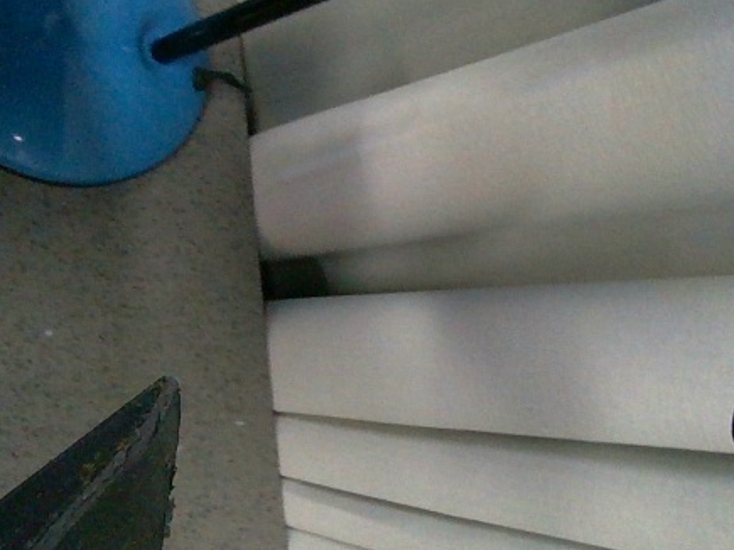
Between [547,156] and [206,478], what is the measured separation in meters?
0.234

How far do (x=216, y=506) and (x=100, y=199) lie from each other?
6.52 inches

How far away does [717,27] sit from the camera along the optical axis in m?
0.202

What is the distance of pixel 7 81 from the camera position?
27.8cm

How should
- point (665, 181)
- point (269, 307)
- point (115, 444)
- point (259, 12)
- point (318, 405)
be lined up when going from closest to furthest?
1. point (115, 444)
2. point (665, 181)
3. point (259, 12)
4. point (318, 405)
5. point (269, 307)

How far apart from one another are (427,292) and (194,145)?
5.80 inches

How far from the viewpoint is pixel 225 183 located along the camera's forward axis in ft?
1.218

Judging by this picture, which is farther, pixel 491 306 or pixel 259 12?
pixel 491 306

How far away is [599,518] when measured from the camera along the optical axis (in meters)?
0.232

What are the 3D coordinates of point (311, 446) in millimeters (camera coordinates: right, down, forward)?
(-29, 91, 363)

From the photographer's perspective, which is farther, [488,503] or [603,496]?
[488,503]

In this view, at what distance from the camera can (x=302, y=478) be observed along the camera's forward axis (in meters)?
0.369

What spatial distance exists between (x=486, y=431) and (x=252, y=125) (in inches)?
8.98

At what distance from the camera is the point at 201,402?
1.152ft

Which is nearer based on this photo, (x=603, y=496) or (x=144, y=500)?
(x=144, y=500)

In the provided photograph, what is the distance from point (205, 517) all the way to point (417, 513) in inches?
4.49

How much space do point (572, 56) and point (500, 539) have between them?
0.189m

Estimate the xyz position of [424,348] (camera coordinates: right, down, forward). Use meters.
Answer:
(0.025, 0.032, 0.297)

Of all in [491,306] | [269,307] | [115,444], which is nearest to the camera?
[115,444]

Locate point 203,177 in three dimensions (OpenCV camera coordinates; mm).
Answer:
(-87, -52, 361)

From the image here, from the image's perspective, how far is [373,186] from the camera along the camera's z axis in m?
0.318

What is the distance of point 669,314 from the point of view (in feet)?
0.729

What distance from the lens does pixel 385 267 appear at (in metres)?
0.353
